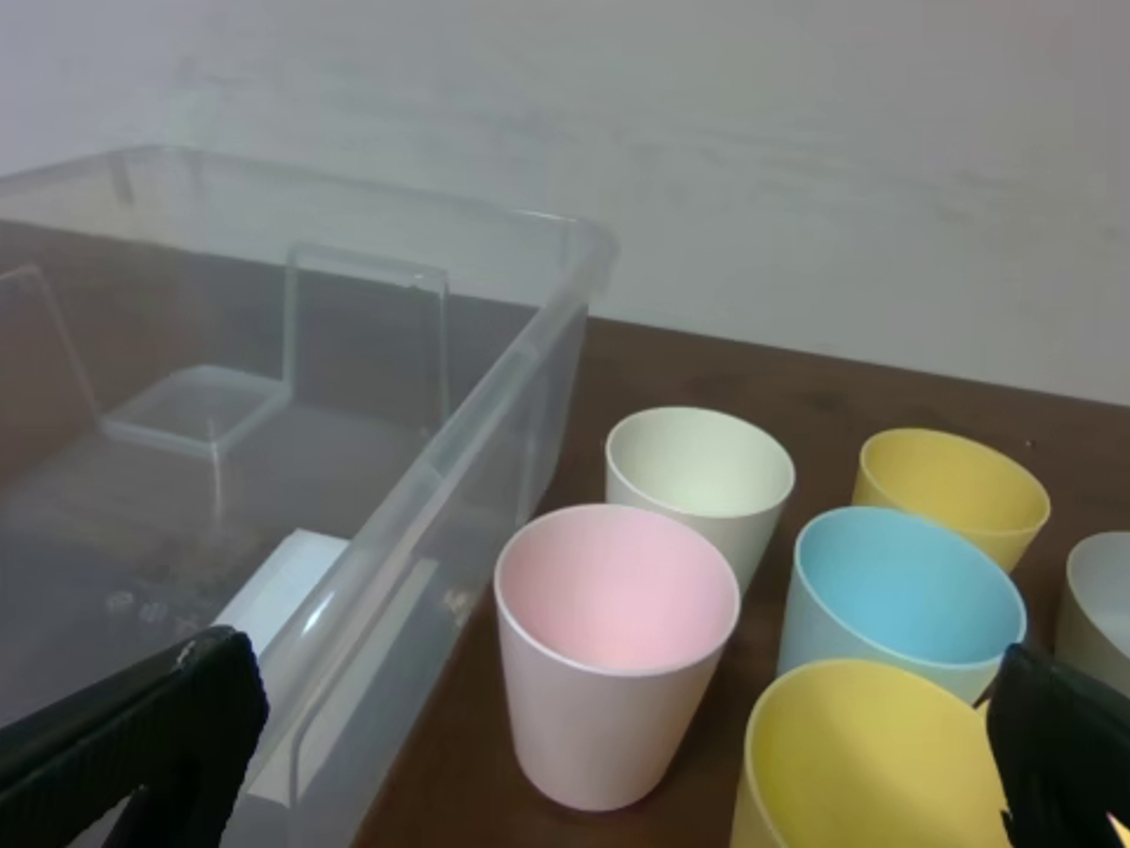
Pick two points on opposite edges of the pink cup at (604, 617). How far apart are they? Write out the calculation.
Physical size ≈ 9.9 cm
Edge pixels: (530, 778), (653, 513)
Size in pixels = √((653 − 530)² + (778 − 513)²) = 292 px
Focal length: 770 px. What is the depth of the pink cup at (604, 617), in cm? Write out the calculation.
Distance from the camera = focal length × physical size ÷ size in pixels = 770 × 9.9 ÷ 292 = 26.1 cm
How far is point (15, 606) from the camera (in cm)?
30.1
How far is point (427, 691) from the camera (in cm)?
29.1
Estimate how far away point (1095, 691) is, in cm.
7.9
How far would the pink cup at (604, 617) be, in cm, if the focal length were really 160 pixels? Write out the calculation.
Distance from the camera = focal length × physical size ÷ size in pixels = 160 × 9.9 ÷ 292 = 5.4 cm
